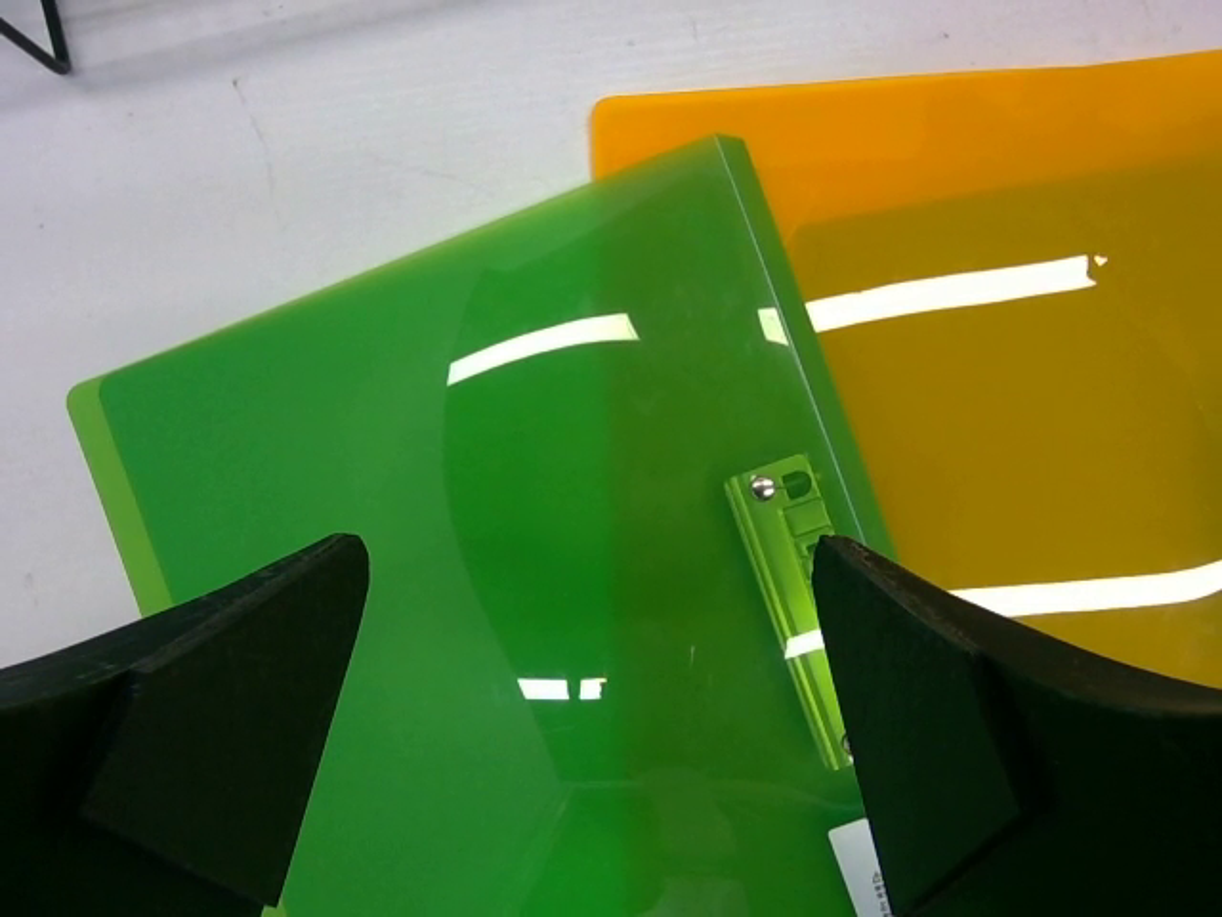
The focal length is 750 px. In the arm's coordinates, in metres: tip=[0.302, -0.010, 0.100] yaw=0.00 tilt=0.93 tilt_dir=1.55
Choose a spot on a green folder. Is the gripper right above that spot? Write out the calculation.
Green folder: pixel (527, 405)
Going straight down, the gripper lands at: (591, 533)
Offset right in the image ≈ -0.020 m
Offset up in the image ≈ 0.041 m
Image right, in the arm's axes = (cos(yaw), sin(yaw)) = (cos(0.00), sin(0.00)) = (1.000, 0.000)
Image up, in the arm's axes = (-sin(yaw), cos(yaw)) = (0.000, 1.000)
Move = offset right × image right + offset up × image up = -0.020 × (1.000, 0.000) + 0.041 × (0.000, 1.000) = (-0.020, 0.041) m
Target = tip + move = (0.302, -0.010) + (-0.020, 0.041) = (0.282, 0.031) m
Length of the move = √((-0.020)² + 0.041²) = 0.046 m
Lined up (within 0.02 m)? 0.046 ≥ 0.02, so no
